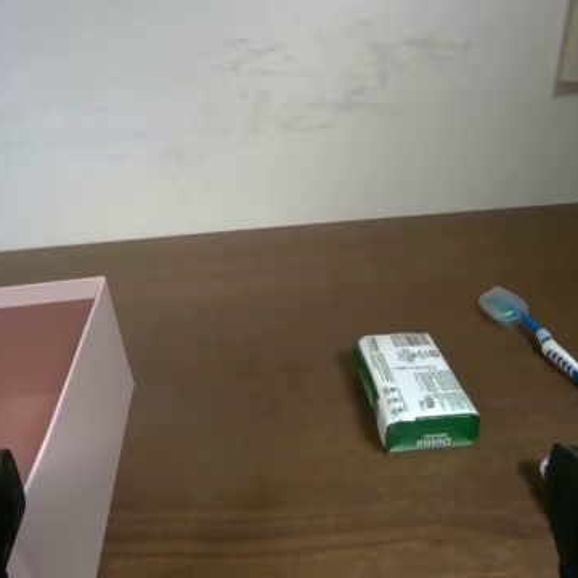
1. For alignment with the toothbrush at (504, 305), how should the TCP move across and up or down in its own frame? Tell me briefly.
Move the gripper 7.4 in right and 4.6 in down.
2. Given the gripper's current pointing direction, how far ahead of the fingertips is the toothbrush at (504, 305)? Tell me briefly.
12.1 in forward.
